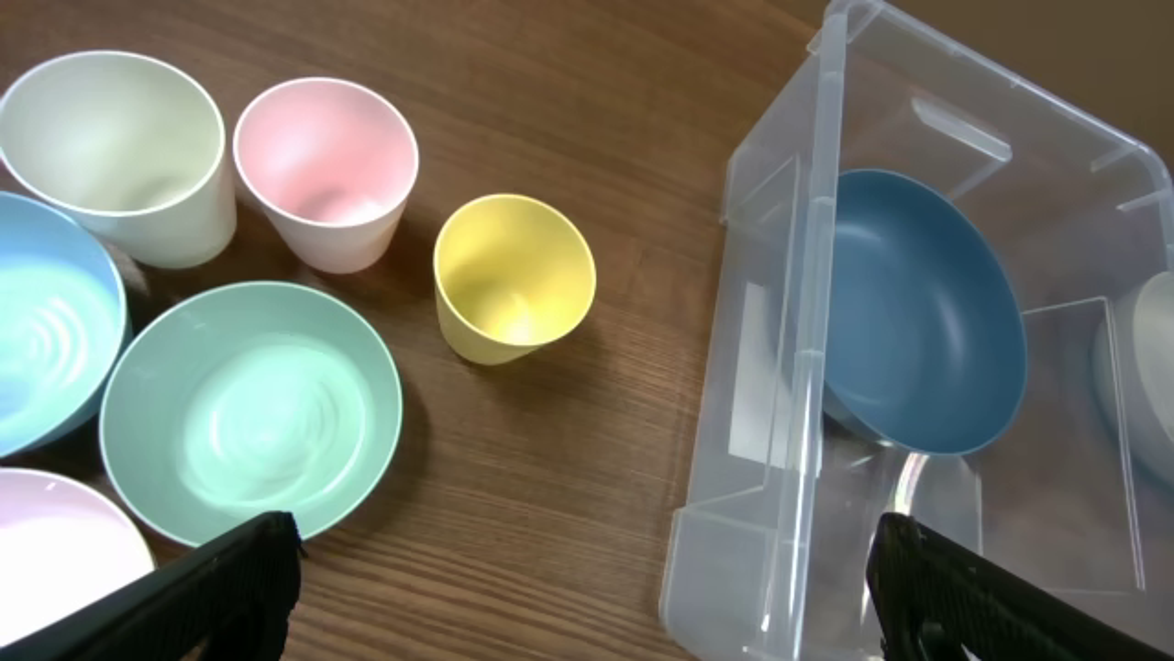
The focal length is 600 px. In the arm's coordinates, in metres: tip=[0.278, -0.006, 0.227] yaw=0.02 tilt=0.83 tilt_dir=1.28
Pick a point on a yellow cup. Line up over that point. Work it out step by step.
Yellow cup: at (510, 257)
Where the gripper would land: (439, 531)
Offset right in the picture ≈ 0.024 m
Offset up in the picture ≈ 0.146 m
Picture right, in the arm's axes = (cos(yaw), sin(yaw)) = (cos(0.02), sin(0.02)) = (1.000, 0.020)
Picture up, in the arm's axes = (-sin(yaw), cos(yaw)) = (-0.020, 1.000)
Move = offset right × picture right + offset up × picture up = 0.024 × (1.000, 0.020) + 0.146 × (-0.020, 1.000) = (0.021, 0.146) m
Goal = tip + move = (0.278, -0.006) + (0.021, 0.146) = (0.299, 0.140) m
Length of the move = √(0.021² + 0.146²) = 0.148 m
Lined up before moving (within 0.02 m)? 0.148 ≥ 0.02, so no
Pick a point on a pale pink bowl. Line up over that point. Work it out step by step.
Pale pink bowl: at (76, 553)
Where the gripper would land: (439, 531)
Offset right in the picture ≈ -0.156 m
Offset up in the picture ≈ -0.011 m
Picture right, in the arm's axes = (cos(yaw), sin(yaw)) = (cos(0.02), sin(0.02)) = (1.000, 0.020)
Picture up, in the arm's axes = (-sin(yaw), cos(yaw)) = (-0.020, 1.000)
Move = offset right × picture right + offset up × picture up = -0.156 × (1.000, 0.020) + (-0.011) × (-0.020, 1.000) = (-0.156, -0.014) m
Goal = tip + move = (0.278, -0.006) + (-0.156, -0.014) = (0.122, -0.020) m
Length of the move = √((-0.156)² + (-0.014)²) = 0.157 m
Lined up before moving (within 0.02 m)? 0.157 ≥ 0.02, so no
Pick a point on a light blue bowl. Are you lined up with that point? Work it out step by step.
Light blue bowl: at (63, 296)
Where the gripper would land: (439, 531)
Offset right in the picture ≈ -0.188 m
Offset up in the picture ≈ 0.106 m
Picture right, in the arm's axes = (cos(yaw), sin(yaw)) = (cos(0.02), sin(0.02)) = (1.000, 0.020)
Picture up, in the arm's axes = (-sin(yaw), cos(yaw)) = (-0.020, 1.000)
Move = offset right × picture right + offset up × picture up = -0.188 × (1.000, 0.020) + 0.106 × (-0.020, 1.000) = (-0.190, 0.102) m
Goal = tip + move = (0.278, -0.006) + (-0.190, 0.102) = (0.088, 0.096) m
Length of the move = √((-0.190)² + 0.102²) = 0.216 m
Lined up (within 0.02 m)? 0.216 ≥ 0.02, so no
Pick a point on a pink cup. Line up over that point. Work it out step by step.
Pink cup: at (323, 144)
Where the gripper would land: (439, 531)
Offset right in the picture ≈ -0.078 m
Offset up in the picture ≈ 0.189 m
Picture right, in the arm's axes = (cos(yaw), sin(yaw)) = (cos(0.02), sin(0.02)) = (1.000, 0.020)
Picture up, in the arm's axes = (-sin(yaw), cos(yaw)) = (-0.020, 1.000)
Move = offset right × picture right + offset up × picture up = -0.078 × (1.000, 0.020) + 0.189 × (-0.020, 1.000) = (-0.082, 0.187) m
Goal = tip + move = (0.278, -0.006) + (-0.082, 0.187) = (0.196, 0.181) m
Length of the move = √((-0.082)² + 0.187²) = 0.204 m
Lined up before moving (within 0.02 m)? 0.204 ≥ 0.02, so no
